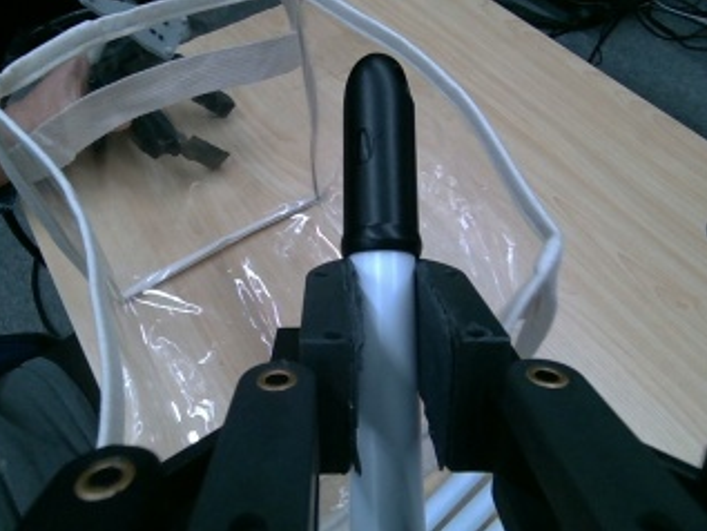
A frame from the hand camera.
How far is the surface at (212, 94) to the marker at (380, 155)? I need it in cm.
43.6
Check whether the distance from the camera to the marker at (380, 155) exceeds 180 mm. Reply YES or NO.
NO.
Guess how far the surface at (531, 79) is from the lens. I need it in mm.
551
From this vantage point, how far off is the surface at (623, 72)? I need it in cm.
147.5
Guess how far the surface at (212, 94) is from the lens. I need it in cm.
49.6
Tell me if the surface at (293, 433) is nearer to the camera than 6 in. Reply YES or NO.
YES.
